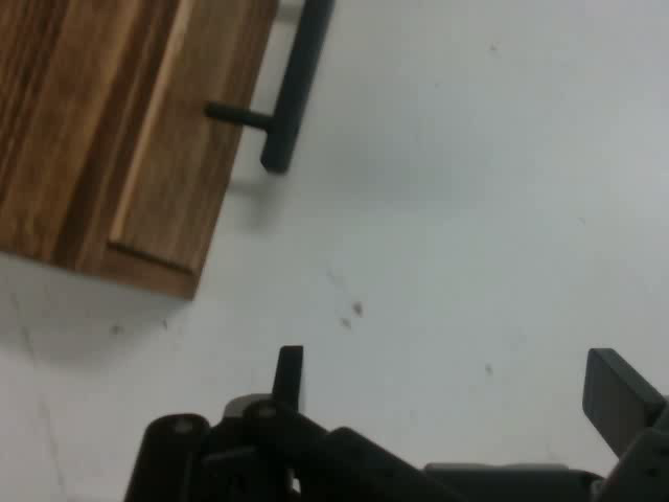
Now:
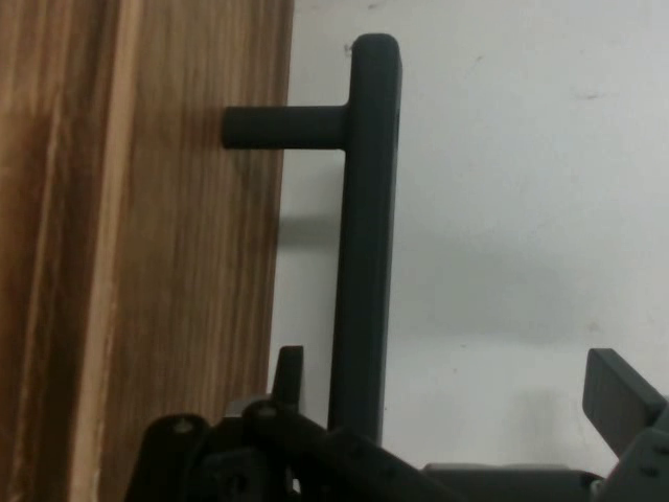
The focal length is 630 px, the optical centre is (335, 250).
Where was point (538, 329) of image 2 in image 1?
[407, 88]
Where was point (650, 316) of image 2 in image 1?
[465, 88]
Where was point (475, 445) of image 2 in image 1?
[359, 143]
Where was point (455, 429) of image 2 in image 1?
[350, 134]
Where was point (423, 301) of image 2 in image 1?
[349, 66]
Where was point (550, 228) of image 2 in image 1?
[426, 36]
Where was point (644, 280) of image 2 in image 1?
[467, 69]
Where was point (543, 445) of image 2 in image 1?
[395, 146]
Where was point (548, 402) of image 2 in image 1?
[403, 125]
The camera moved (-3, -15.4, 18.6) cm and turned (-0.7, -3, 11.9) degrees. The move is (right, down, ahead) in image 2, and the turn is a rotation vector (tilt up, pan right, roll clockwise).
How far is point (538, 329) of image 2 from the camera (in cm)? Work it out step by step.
Match in image 1: (407, 88)
Lens distortion: small
Without the rotation = (407, 88) rotated by (0.7, 3, -11.9) degrees = (404, 64)
Disparity in y = 64 - 329 = -265 px
Pixels from centre = 64 - 250 = -186 px
Depth = (focal length · move down - pixels from centre · move ahead) / disparity = (630 · (-15.4) - (-186) · 18.6) / (-265) = (-9702 - (-3459.6)) / (-265) = -6242.4 / (-265) = 23.6 cm
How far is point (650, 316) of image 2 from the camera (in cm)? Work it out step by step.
Match in image 1: (465, 88)
Lens distortion: small
Without the rotation = (465, 88) rotated by (0.7, 3, -11.9) degrees = (462, 51)
Disparity in y = 51 - 316 = -265 px
Pixels from centre = 51 - 250 = -199 px
Depth = (focal length · move down - pixels from centre · move ahead) / disparity = (630 · (-15.4) - (-199) · 18.6) / (-265) = (-9702 - (-3701.4)) / (-265) = -6000.6 / (-265) = 22.6 cm
